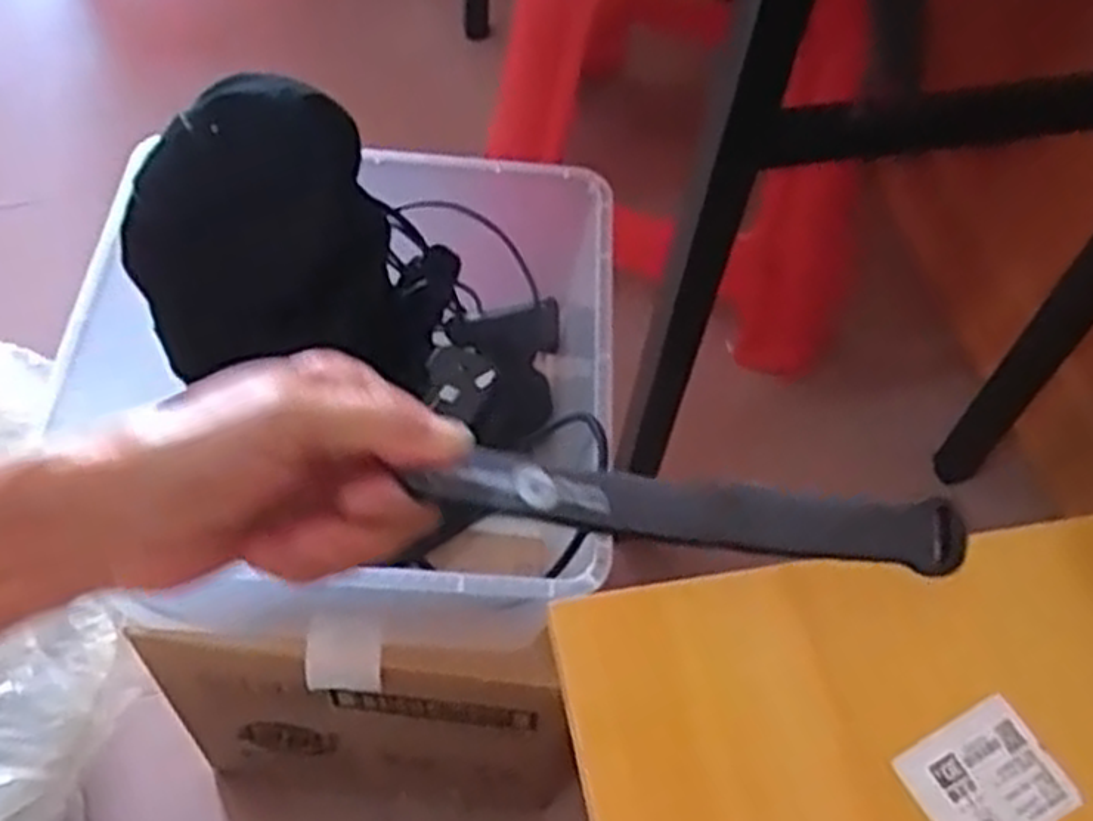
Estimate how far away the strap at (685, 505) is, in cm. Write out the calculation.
Opposite edges: (400, 480), (967, 540)
Real span: about 18.2 cm
Span in the image = sqrt((967 - 400)^2 + (540 - 480)^2) = 570 px
Focal length: about 1080 px
Depth = focal length * real span / span in the image = 1080 * 18.2 / 570 = 34.5 cm
